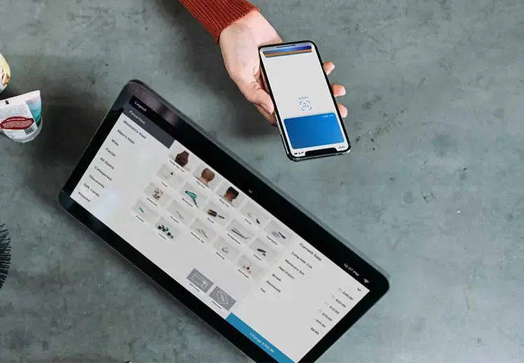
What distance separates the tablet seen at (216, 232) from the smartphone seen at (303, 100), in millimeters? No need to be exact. 188
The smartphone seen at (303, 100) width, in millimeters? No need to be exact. 70
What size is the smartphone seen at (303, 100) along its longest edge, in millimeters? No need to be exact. 139
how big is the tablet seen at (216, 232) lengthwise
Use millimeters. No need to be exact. 350
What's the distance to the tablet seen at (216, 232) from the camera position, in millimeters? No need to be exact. 928
